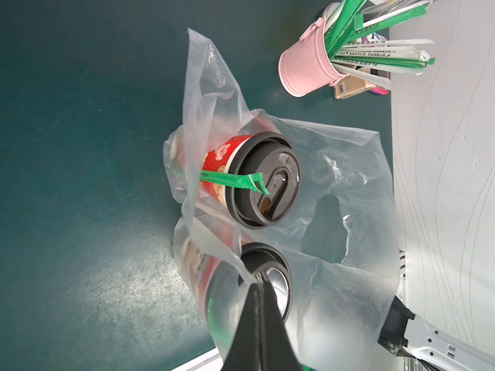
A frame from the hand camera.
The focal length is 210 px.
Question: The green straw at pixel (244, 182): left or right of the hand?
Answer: Left

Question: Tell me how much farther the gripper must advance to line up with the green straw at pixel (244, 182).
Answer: 7.2 cm

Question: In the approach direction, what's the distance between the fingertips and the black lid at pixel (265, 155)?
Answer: 9.6 cm

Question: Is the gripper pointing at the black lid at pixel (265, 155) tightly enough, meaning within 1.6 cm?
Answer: Nope

